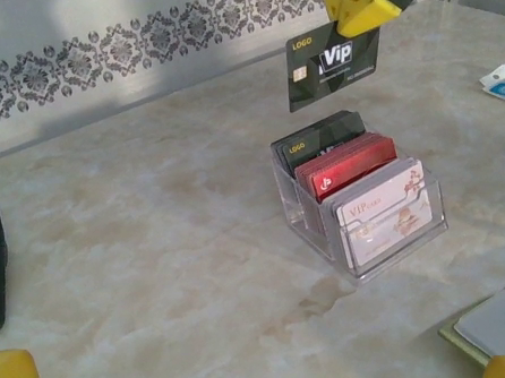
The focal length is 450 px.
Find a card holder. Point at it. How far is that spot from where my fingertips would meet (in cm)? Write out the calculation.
Where the fingertips would meet: at (258, 376), depth ≈ 9.4 cm
Card holder: at (365, 247), depth ≈ 34.6 cm
Ahead = object depth - fingertip depth = 34.6 - 9.4 = 25.2 cm
Right of the fingertips ≈ 8.5 cm
Down from the fingertips ≈ -0.9 cm
Total distance = sqrt(ahead^2 + right^2 + down^2) = sqrt(25.2^2 + 8.5^2 + (-0.9)^2) = 26.6 cm
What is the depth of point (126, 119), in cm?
61.2
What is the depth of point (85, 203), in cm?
47.9
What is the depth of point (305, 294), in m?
0.35
